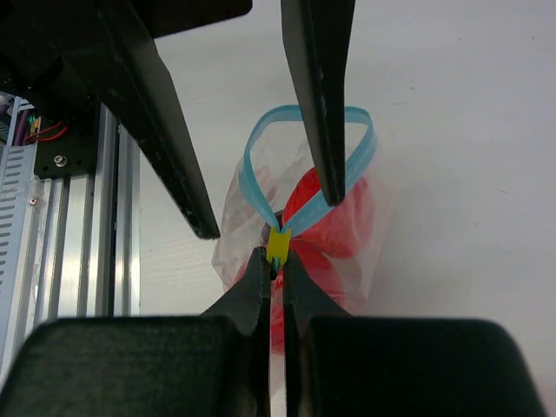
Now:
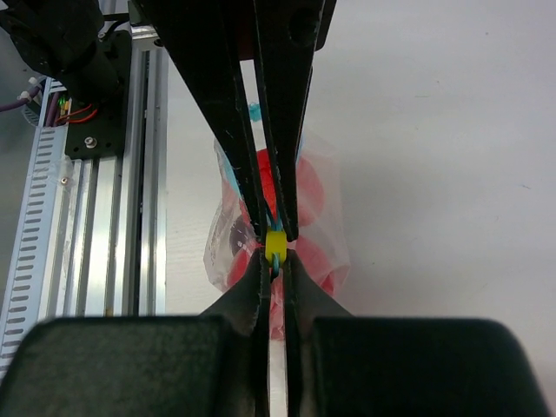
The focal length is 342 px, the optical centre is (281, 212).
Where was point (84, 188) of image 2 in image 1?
[55, 209]
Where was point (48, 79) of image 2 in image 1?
[16, 97]
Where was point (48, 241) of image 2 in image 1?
[16, 266]
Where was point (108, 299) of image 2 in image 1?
hidden
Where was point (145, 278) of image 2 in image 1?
[119, 299]
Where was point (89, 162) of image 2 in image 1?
[60, 181]
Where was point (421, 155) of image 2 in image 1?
[399, 161]
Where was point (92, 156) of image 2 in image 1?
[62, 175]
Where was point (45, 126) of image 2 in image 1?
[14, 145]
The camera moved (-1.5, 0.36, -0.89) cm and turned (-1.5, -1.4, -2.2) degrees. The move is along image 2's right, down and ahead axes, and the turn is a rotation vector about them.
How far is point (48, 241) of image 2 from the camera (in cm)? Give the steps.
Same point in image 1: (16, 266)
Lens distortion: small
Corrected for the turn = (16, 266) rotated by (1.5, 1.4, 2.2) degrees = (28, 246)
Shift in x = 28 - 48 = -20 px
Pixels from centre = 28 - 281 = -253 px
Depth = (focal length * move right - pixels from centre * move ahead) / shift = (342 * (-1.5) - (-253) * (-0.89)) / (-20) = (-513 - 225.17) / (-20) = -738.17 / (-20) = 36.9 cm
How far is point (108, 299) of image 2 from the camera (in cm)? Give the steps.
Same point in image 1: hidden, so can't triangulate
Depth: about 34.5 cm
